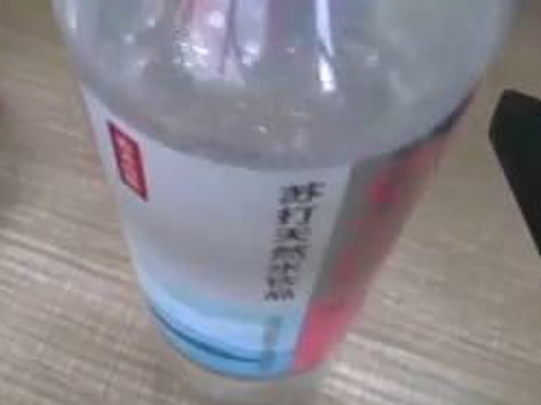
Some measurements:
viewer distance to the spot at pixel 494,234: 25.0 cm
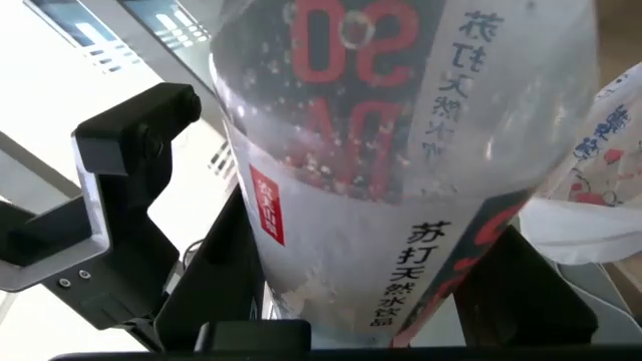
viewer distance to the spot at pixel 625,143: 53.3 cm
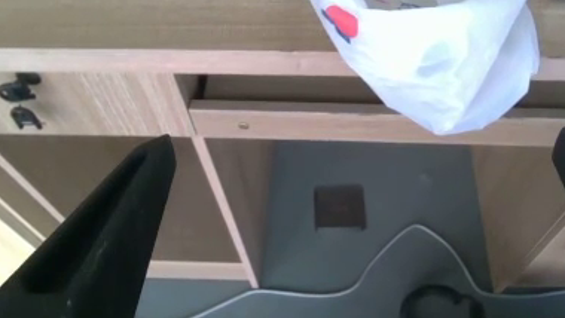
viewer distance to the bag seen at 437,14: 32.1 cm
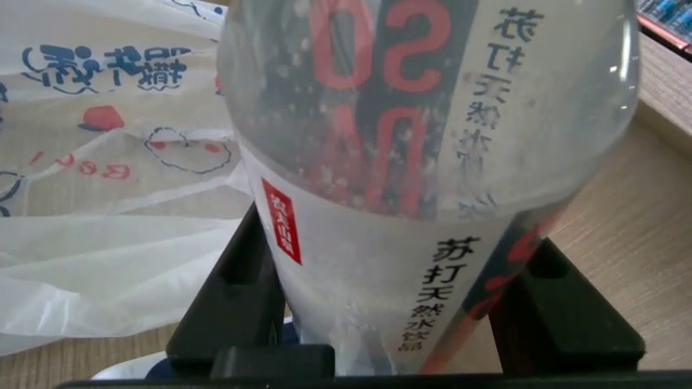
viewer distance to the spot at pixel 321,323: 8.2 cm
